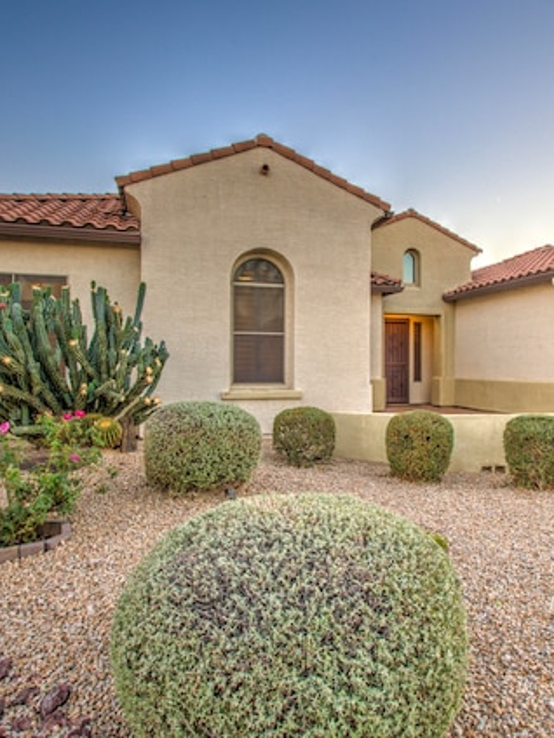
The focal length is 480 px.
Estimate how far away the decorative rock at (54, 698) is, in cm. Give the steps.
Edge pixels: (38, 712), (70, 686)
Physical size ≈ 21.7 cm
Apparent size = √((70 - 38)² + (712 - 686)²) = 41 px
Distance from the camera = focal length · physical size / apparent size = 480 · 21.7 / 41 = 254.0 cm
